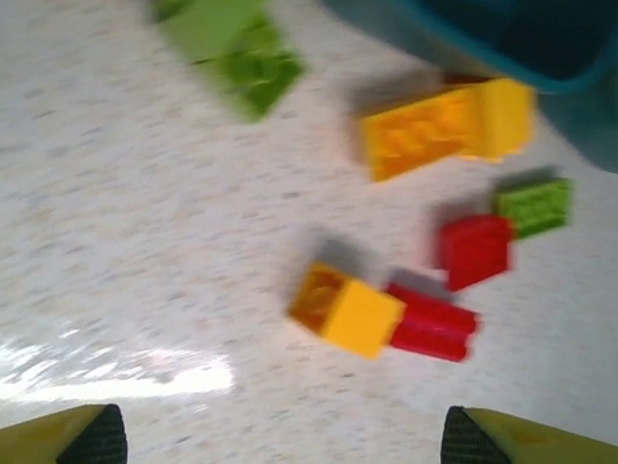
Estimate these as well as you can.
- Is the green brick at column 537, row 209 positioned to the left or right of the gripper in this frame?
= right
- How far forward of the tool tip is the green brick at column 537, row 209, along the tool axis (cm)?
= 23.6
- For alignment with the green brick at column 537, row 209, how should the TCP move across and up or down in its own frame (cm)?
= 15.7 to the right, 5.9 down
